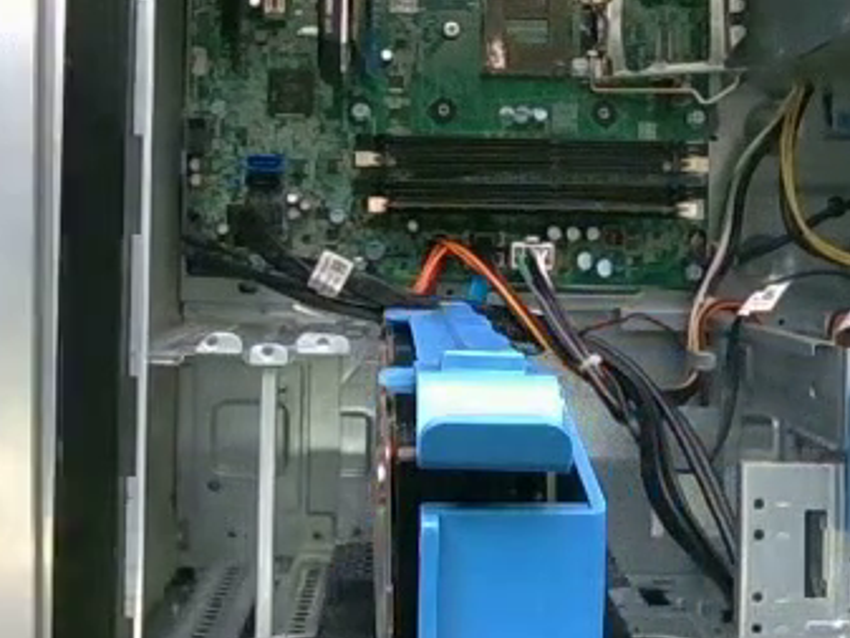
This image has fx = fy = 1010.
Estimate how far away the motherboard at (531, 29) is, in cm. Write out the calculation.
Physical span ≈ 24.6 cm
Endpoints: (190, 15), (729, 38)
Span in the image = sqrt((729 - 190)^2 + (38 - 15)^2) = 539 px
Distance = focal length * physical span / span in the image = 1010 * 24.6 / 539 = 46.1 cm
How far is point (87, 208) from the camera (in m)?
0.310
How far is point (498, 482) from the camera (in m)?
0.115
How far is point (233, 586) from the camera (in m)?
0.431
